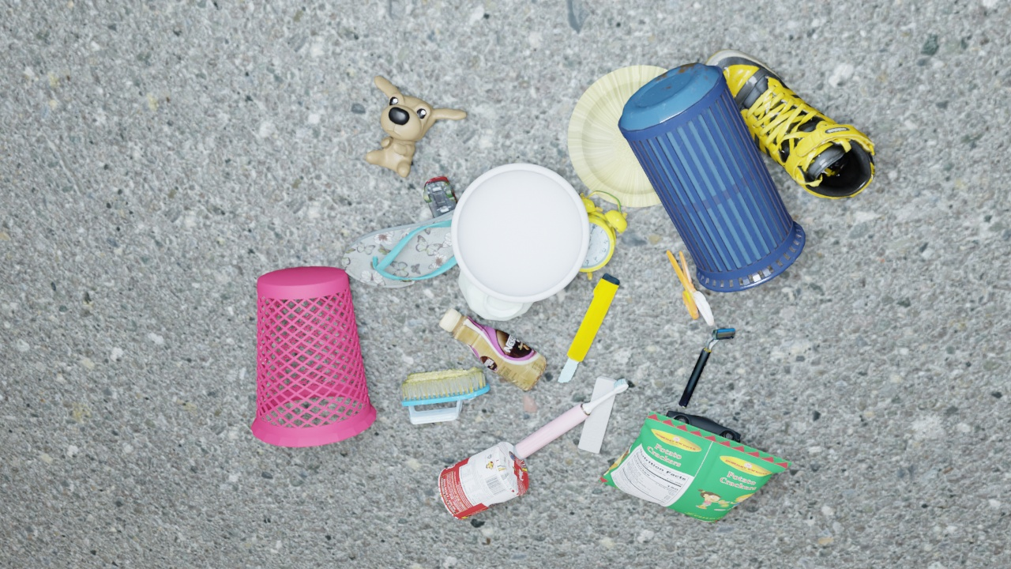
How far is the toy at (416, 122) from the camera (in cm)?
95.9
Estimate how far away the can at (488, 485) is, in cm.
114.6
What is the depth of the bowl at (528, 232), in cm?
94.0
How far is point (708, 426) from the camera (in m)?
1.056
